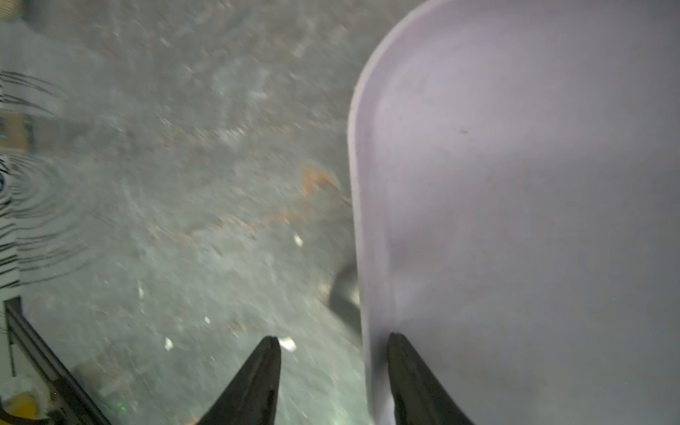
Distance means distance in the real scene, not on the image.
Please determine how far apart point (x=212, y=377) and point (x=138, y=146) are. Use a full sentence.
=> From point (x=212, y=377) to point (x=138, y=146) it is 0.161 meters.
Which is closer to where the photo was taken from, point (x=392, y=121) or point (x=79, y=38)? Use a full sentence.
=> When point (x=392, y=121) and point (x=79, y=38) are compared by distance to the camera, the closer is point (x=392, y=121).
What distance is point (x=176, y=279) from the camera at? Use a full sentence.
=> The camera sees point (x=176, y=279) at a depth of 0.168 meters.
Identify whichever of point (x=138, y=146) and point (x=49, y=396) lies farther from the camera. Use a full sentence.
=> Between point (x=138, y=146) and point (x=49, y=396), the more distant from the lens is point (x=49, y=396).
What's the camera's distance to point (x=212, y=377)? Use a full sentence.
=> Seen from the camera, point (x=212, y=377) lies at a depth of 0.159 meters.
